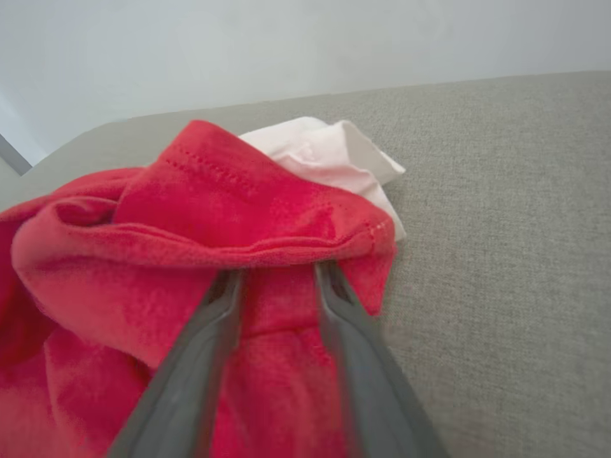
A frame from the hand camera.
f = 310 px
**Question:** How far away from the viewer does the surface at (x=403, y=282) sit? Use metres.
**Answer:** Depth: 0.139 m.

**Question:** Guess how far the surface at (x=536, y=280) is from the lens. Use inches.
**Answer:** Approximately 4.9 in.

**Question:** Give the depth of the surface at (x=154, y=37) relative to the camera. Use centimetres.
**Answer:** 53.6 cm.

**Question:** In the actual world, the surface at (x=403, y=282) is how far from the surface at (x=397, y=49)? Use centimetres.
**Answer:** ~39.5 cm

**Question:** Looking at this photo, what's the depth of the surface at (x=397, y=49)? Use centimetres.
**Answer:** Roughly 42.7 cm from the viewpoint.

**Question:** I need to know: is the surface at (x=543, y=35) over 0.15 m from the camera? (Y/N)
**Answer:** Y

